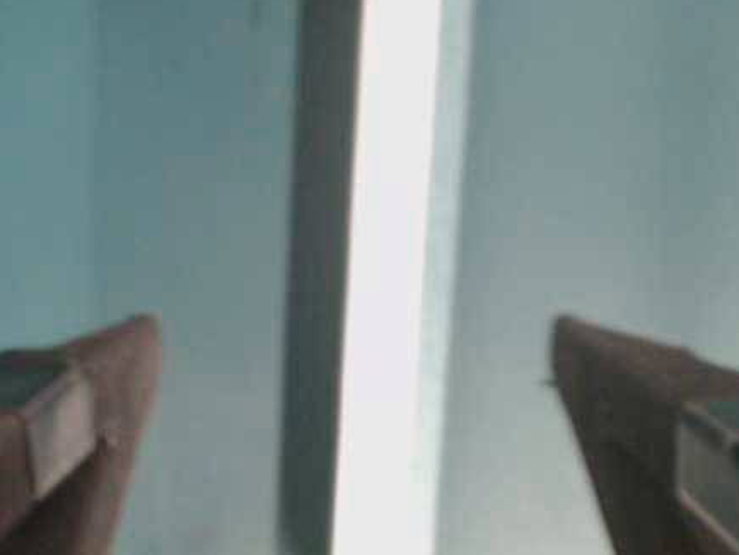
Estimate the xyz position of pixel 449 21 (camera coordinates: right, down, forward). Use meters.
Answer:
(0.021, -0.068, 0.291)

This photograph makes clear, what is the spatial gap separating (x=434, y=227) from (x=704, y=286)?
0.258 feet

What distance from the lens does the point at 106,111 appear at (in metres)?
0.293

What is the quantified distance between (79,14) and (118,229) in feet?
0.190

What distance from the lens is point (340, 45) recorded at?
0.291 meters

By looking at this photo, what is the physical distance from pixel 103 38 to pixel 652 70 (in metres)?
0.148

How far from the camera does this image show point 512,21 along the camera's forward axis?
0.292 meters

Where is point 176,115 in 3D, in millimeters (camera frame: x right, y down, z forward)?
(-52, -44, 294)

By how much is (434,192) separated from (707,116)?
0.078m

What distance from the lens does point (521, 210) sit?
0.300m

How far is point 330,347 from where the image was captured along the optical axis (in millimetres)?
303

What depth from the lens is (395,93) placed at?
279 millimetres

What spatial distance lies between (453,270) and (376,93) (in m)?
0.054

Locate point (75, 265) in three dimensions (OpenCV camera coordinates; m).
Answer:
(-0.081, -0.003, 0.299)

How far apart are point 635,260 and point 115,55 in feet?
0.501

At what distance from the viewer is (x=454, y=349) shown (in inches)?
11.95

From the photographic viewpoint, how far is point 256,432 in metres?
0.306

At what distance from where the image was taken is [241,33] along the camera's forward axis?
0.289 m
